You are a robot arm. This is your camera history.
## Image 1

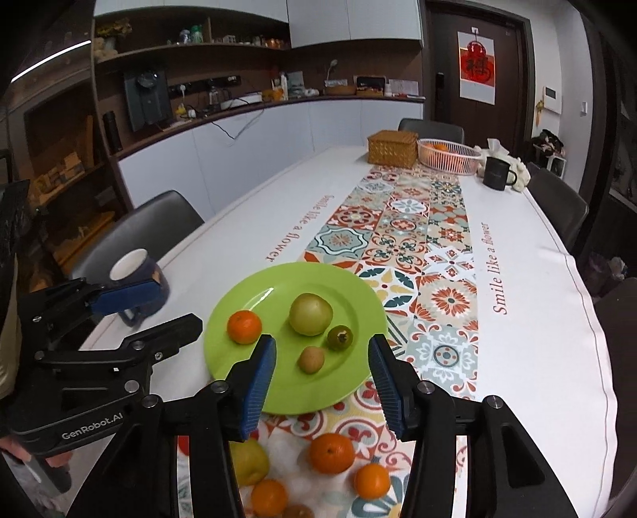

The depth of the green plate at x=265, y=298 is 13.1in.
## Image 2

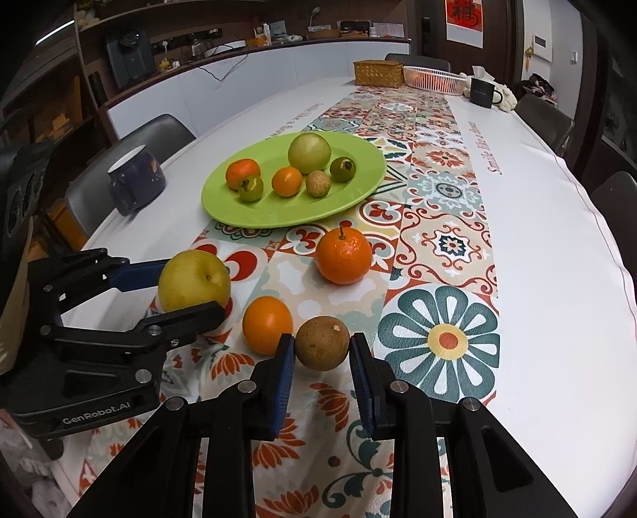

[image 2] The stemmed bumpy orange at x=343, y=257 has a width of 1.6in.
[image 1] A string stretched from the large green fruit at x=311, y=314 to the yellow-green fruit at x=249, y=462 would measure 6.4in.
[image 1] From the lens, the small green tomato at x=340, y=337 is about 9.9in away.
